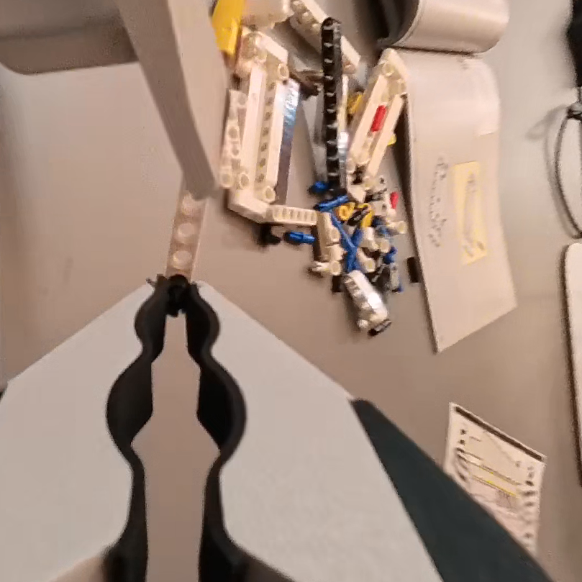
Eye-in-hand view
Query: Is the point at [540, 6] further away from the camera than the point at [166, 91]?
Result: Yes
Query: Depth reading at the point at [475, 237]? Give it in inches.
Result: 18 inches
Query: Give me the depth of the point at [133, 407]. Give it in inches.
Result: 4 inches
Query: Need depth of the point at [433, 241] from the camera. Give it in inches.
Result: 16 inches
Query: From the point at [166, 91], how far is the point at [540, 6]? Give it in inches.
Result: 23 inches
